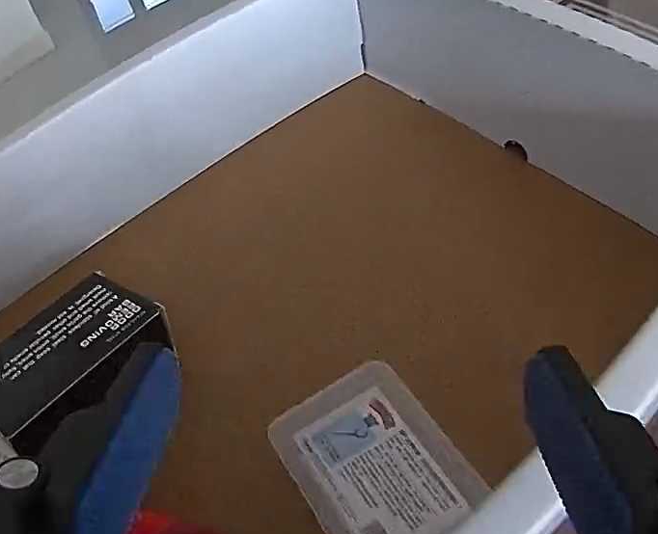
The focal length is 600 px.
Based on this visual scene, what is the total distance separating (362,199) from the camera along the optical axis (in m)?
0.351

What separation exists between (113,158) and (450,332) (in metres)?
0.219

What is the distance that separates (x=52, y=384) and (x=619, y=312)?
10.37 inches

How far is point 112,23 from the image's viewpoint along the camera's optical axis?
1948 mm

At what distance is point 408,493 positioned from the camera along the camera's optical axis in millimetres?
217

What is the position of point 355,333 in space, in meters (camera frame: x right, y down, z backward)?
(0.013, 0.033, -0.294)

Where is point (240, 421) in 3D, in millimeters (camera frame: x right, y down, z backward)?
(-42, 74, -275)

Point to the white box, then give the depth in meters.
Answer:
(539, 38), 0.278 meters

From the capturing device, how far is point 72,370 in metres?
0.241

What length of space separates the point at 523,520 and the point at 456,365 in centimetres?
13.9

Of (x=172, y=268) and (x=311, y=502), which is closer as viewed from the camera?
(x=311, y=502)

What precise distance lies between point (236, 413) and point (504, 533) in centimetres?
16.8

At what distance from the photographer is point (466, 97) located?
35.5cm

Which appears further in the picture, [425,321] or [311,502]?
[425,321]

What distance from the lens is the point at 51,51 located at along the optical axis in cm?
193.3

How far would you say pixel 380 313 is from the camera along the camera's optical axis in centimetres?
29.8

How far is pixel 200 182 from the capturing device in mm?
387

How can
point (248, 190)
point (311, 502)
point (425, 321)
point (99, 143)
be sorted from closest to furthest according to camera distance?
point (311, 502)
point (425, 321)
point (99, 143)
point (248, 190)

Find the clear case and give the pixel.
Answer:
(375, 467)
